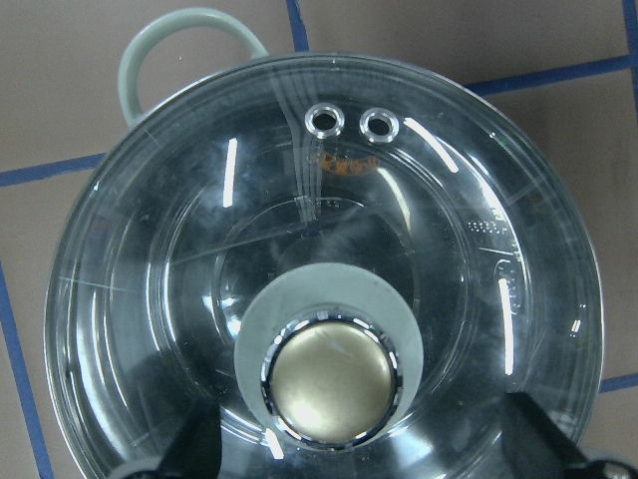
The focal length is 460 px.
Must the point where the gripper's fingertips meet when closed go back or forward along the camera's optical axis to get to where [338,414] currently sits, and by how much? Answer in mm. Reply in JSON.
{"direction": "back", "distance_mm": 19}

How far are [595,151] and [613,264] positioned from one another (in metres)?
0.086

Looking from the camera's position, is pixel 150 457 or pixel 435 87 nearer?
pixel 435 87

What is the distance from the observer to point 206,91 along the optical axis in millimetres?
187

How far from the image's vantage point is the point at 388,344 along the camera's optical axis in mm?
144

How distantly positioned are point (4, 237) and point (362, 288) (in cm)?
29.3

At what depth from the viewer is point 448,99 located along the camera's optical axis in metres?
0.186

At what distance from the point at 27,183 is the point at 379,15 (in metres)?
0.275

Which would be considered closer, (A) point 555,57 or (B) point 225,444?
(B) point 225,444

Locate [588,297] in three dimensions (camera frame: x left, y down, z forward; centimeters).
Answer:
(-11.3, 2.5, 19.6)

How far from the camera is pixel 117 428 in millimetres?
202

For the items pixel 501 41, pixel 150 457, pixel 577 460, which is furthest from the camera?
pixel 501 41

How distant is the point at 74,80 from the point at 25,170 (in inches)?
2.83

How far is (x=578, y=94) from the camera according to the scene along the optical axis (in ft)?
1.100

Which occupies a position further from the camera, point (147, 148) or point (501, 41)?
point (501, 41)

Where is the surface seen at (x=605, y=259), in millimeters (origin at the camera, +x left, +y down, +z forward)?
(-212, 16, 345)

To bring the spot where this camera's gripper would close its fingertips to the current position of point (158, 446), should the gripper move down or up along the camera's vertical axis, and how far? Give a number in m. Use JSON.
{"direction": "down", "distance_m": 0.037}

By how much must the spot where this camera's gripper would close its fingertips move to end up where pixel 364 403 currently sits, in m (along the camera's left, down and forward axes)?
(-0.001, -0.008, -0.019)

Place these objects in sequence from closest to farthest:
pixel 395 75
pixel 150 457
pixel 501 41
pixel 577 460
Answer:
1. pixel 577 460
2. pixel 395 75
3. pixel 150 457
4. pixel 501 41

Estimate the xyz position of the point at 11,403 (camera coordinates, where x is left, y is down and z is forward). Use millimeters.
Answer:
(229, 121, 336)

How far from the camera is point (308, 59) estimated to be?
0.183m

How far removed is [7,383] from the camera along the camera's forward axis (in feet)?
1.099

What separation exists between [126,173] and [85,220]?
1.01 inches

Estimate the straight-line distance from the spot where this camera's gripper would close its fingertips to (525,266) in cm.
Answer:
10.2

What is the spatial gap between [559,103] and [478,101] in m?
0.191

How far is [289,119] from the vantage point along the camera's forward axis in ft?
0.650

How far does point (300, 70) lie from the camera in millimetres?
186
